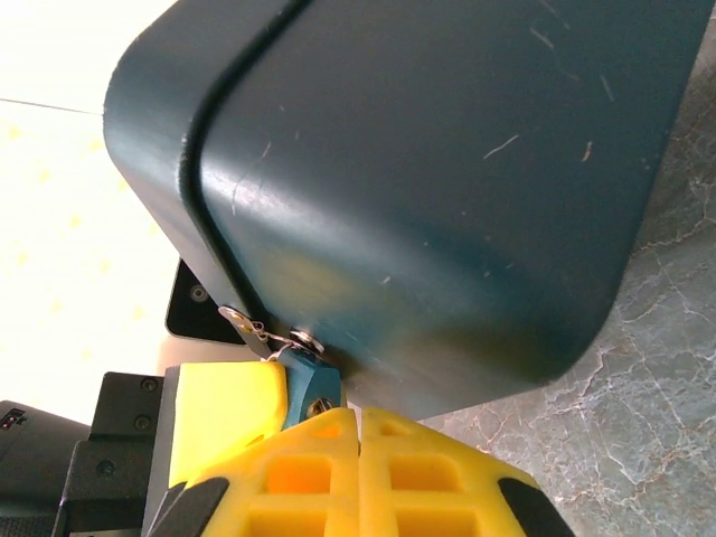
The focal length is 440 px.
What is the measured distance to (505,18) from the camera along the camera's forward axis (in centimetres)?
6.4

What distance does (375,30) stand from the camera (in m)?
0.065

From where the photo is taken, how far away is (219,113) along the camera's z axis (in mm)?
62

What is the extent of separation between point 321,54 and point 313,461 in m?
0.064

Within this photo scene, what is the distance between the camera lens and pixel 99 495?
0.488 feet

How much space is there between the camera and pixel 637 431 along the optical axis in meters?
0.138

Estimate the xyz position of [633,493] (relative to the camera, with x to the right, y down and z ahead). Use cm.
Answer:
(8.6, 7.2, 13.7)

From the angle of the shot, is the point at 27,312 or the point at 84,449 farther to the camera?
the point at 27,312

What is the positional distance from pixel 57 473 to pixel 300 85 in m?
0.223

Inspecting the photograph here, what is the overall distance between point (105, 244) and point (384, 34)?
78.4 centimetres

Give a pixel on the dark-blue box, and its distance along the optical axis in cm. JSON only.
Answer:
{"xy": [425, 190], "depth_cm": 5.6}

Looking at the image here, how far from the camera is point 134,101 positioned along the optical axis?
64 millimetres

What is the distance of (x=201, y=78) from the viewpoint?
2.47 inches

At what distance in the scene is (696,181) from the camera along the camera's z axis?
0.127m

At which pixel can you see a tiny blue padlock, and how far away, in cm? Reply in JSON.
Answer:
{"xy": [305, 380], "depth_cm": 11.5}

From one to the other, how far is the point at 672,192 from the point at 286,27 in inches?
5.02

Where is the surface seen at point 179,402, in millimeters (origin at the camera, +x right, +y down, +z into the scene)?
(-51, 38, 121)

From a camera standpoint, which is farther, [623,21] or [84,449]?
[84,449]

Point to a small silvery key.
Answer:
(235,322)

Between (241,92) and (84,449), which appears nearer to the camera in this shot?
(241,92)
